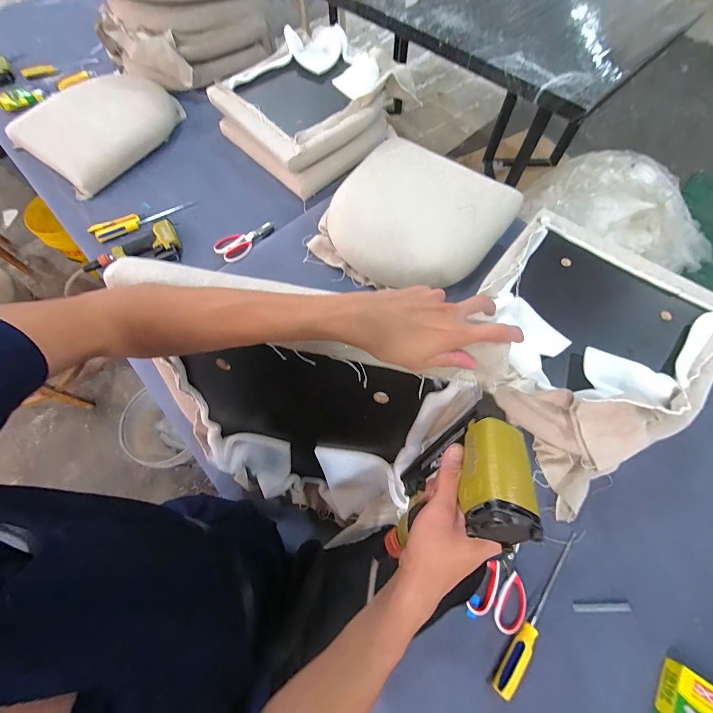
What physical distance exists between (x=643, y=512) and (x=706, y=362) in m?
0.338

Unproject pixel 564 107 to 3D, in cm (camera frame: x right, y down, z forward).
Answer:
(77.8, -93.0, 122.6)

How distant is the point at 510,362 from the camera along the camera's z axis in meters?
0.606

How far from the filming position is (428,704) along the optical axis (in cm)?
56.0

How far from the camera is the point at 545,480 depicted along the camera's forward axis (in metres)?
0.679

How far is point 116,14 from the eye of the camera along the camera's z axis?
3.879 feet

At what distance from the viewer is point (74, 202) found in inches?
40.51

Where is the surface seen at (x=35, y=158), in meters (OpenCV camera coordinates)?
(-1.120, -0.692, 1.147)

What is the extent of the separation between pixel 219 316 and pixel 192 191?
3.199ft

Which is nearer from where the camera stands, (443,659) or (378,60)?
(443,659)

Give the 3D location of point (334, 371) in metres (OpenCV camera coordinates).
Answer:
(-0.046, 0.031, 0.678)

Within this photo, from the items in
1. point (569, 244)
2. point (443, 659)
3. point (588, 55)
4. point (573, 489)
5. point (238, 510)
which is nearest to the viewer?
point (238, 510)

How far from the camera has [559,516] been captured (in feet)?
2.115

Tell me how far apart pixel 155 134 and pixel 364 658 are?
1.583 meters

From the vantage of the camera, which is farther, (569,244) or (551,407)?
(569,244)

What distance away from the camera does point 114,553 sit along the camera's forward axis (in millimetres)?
255

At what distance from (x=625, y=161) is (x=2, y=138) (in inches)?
106.42

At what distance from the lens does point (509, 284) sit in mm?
693

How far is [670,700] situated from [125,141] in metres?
2.029

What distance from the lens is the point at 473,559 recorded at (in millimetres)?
272

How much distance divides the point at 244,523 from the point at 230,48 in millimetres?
1634

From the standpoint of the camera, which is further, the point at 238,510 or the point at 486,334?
the point at 238,510

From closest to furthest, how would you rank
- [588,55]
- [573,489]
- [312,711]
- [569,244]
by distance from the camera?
[312,711] < [573,489] < [569,244] < [588,55]
